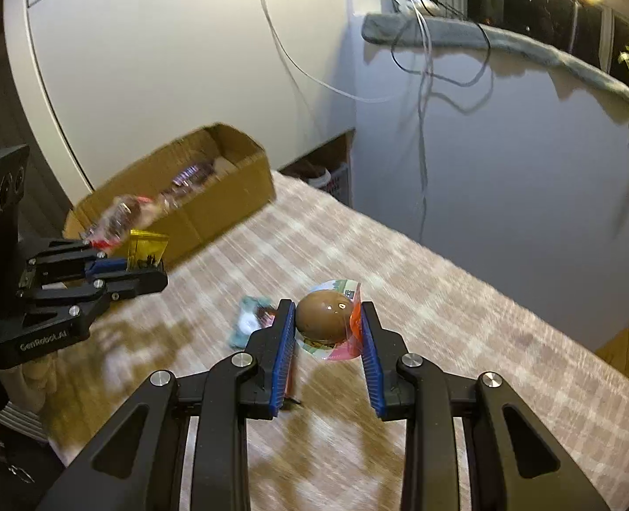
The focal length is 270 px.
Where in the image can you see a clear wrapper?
(325, 323)

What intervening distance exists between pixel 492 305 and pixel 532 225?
0.439 metres

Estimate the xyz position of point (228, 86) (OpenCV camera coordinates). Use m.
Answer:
(-0.152, -0.292, 0.389)

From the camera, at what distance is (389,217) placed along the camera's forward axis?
0.816 metres

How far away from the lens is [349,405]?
0.161m

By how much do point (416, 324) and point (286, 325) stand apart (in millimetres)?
128

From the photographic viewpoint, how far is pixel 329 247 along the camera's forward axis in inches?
9.82

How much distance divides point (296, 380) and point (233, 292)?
0.097 meters

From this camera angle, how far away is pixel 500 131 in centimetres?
40.2

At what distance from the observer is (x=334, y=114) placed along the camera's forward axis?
607 mm

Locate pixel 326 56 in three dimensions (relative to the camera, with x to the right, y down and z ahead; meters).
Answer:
(0.024, -0.440, 0.485)

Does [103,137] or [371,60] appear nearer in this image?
[103,137]

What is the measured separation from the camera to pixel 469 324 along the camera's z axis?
0.597ft

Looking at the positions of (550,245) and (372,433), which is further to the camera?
(550,245)

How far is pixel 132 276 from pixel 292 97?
1.623ft

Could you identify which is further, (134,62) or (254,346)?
(134,62)

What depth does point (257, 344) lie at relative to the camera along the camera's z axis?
0.090 m

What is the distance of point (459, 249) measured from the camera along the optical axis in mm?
671
